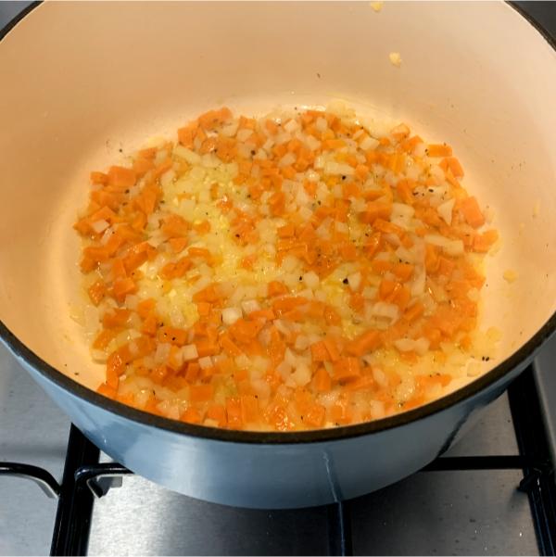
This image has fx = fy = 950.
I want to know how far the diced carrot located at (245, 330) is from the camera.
39.9 centimetres
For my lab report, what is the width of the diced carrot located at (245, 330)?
1.0 centimetres
